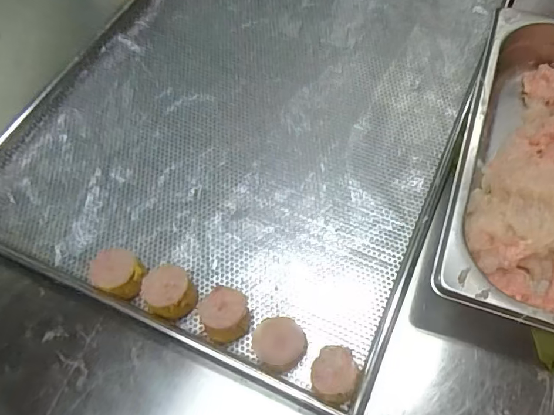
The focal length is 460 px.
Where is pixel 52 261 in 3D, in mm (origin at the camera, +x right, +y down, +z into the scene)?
(-195, 47, 441)

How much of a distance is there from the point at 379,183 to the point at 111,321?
270mm

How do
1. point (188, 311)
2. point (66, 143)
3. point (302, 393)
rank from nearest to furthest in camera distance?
point (302, 393), point (188, 311), point (66, 143)

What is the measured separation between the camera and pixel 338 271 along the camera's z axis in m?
0.415

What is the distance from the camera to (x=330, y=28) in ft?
1.756

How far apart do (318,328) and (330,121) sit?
21.3 cm

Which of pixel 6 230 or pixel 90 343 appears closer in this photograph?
pixel 90 343

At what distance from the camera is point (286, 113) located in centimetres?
49.2

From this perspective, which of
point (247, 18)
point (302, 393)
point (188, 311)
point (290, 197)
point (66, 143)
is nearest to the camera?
point (302, 393)

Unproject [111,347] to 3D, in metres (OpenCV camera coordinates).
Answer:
(-0.135, 0.116, 0.410)

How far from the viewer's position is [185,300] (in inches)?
15.50

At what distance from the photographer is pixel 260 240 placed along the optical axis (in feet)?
1.433

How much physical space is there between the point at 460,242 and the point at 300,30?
335 millimetres

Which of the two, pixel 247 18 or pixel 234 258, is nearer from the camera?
pixel 234 258

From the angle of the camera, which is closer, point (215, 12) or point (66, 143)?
point (66, 143)

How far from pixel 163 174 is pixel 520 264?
13.57 inches

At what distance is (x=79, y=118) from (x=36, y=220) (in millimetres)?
116

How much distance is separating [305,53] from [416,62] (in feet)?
0.420

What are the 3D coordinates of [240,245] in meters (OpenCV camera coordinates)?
(-0.031, 0.035, 0.437)

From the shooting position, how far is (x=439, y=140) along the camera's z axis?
17.66 inches

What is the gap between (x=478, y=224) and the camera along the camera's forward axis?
388 millimetres

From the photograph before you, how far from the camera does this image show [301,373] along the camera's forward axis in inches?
14.88

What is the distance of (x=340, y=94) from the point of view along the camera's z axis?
0.493m
